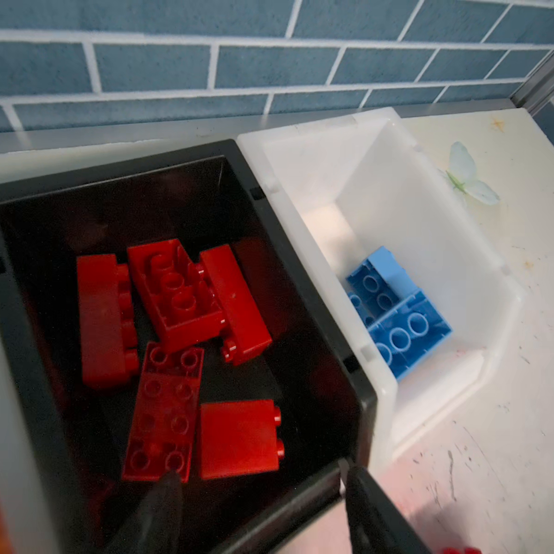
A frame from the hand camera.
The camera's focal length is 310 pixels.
Q1. depth of the black container located at column 315, row 297
Measure in centimetres. Answer in a sentence.
A1. I'd say 14.3 centimeters.

Q2. Tell me the end-effector-frame translation to the white container located at column 469, row 249. Measure in centimetres. Answer in a sentence.
A2. The move is 12.6 centimeters to the right, 2.6 centimeters up and 11.9 centimeters forward.

Q3. how far should the hand go to the side and up or down to be in front of the black container located at column 315, row 297
Measure in centimetres. Answer in a sentence.
A3. That's 2.4 centimeters to the right and 2.3 centimeters up.

